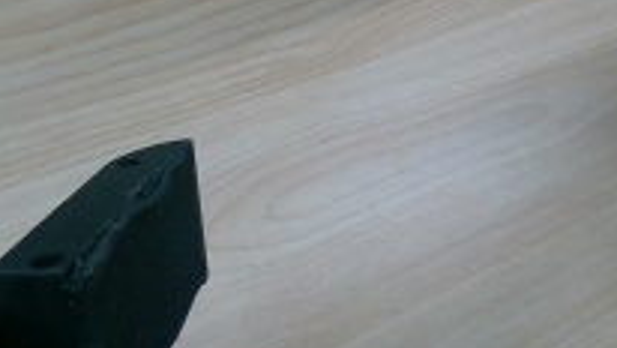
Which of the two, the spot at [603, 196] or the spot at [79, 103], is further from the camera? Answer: spot at [79, 103]
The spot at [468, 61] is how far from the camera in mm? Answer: 241
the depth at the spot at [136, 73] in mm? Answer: 243
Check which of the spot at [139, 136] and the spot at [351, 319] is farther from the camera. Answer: spot at [139, 136]
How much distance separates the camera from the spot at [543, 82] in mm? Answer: 234
